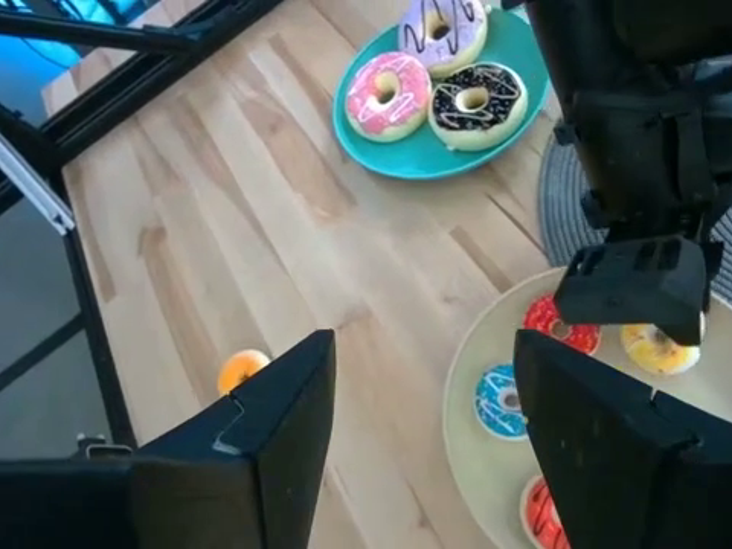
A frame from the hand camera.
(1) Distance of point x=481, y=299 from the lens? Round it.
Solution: Roughly 37 centimetres from the viewpoint.
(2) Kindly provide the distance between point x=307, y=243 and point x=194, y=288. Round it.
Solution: Somewhere around 12 centimetres.
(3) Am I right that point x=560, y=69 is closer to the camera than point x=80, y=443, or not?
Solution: Yes.
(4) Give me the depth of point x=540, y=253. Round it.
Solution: It's about 37 centimetres away.
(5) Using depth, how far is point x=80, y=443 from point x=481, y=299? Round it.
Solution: That's roughly 33 centimetres.
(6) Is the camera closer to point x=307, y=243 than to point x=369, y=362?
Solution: No.
